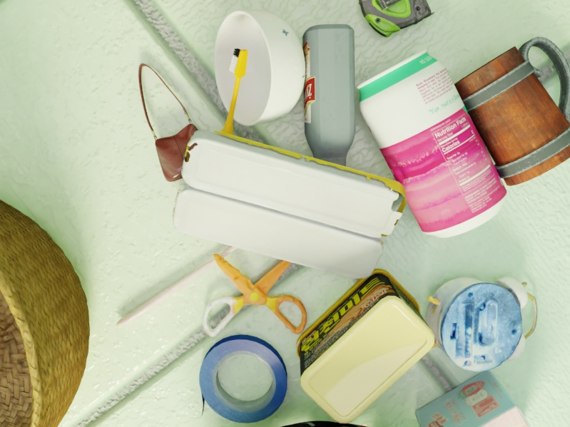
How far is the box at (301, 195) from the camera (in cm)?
62.4
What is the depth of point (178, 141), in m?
0.643
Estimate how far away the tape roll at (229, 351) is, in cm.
69.4
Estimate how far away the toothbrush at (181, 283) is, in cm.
68.2
